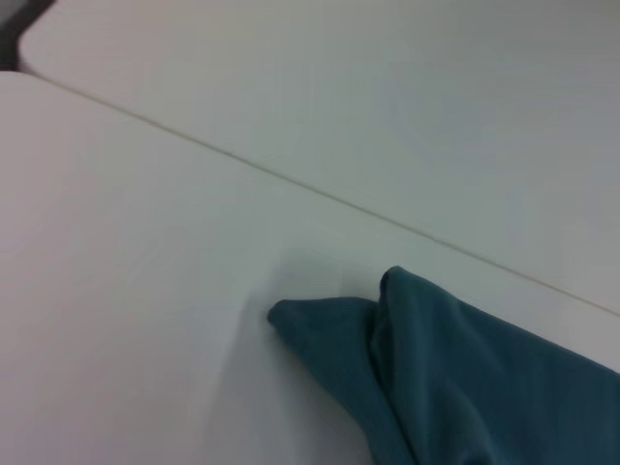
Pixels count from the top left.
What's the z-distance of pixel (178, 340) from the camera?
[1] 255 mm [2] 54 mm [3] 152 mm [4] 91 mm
[1]
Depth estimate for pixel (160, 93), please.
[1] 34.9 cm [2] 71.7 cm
[1]
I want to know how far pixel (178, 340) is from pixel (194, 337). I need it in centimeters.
0.7 cm
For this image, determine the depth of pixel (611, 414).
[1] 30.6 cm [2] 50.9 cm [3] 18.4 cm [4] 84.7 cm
[1]
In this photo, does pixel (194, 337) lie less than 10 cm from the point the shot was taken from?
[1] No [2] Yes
[1]
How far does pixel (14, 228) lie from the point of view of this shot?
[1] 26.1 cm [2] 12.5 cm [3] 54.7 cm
[1]
